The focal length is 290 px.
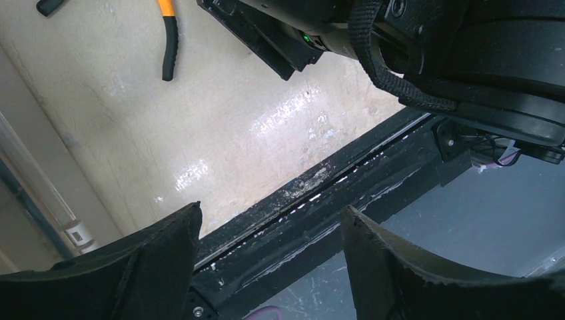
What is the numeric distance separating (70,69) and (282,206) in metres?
0.278

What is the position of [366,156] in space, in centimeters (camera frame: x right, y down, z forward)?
(11.3, -0.9, 41.0)

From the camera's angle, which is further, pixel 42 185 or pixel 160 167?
pixel 160 167

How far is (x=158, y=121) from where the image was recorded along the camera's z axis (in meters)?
0.306

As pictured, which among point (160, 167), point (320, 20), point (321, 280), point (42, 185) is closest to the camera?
point (320, 20)

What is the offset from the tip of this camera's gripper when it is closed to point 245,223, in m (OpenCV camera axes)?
(-0.048, 0.058, 0.237)

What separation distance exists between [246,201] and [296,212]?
0.074 m

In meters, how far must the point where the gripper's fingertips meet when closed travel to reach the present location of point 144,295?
0.073

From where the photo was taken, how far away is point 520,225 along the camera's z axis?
581 millimetres

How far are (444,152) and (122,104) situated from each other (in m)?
0.444

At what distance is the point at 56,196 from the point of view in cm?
20.0

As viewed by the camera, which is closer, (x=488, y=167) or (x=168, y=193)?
(x=168, y=193)

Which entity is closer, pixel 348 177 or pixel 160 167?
pixel 160 167

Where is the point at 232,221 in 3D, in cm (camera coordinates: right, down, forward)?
(-7.2, 7.8, 37.8)

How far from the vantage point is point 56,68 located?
26.2cm

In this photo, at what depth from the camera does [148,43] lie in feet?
0.914

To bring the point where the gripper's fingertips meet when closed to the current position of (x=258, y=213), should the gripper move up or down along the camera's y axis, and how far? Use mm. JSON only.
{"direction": "down", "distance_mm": 44}

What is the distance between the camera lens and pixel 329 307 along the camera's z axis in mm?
482

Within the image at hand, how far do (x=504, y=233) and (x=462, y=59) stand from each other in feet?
2.070

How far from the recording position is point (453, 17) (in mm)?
108

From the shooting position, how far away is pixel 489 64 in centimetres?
9.1

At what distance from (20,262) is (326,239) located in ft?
1.121

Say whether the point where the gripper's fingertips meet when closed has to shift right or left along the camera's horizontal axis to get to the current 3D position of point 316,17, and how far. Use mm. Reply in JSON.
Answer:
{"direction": "right", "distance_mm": 20}

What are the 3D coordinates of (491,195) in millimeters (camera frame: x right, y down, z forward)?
(374, 59, 518)

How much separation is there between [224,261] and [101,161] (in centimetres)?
19.9

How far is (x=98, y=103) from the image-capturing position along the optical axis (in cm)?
28.2

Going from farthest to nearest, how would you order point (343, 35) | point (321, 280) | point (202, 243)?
point (321, 280) → point (202, 243) → point (343, 35)
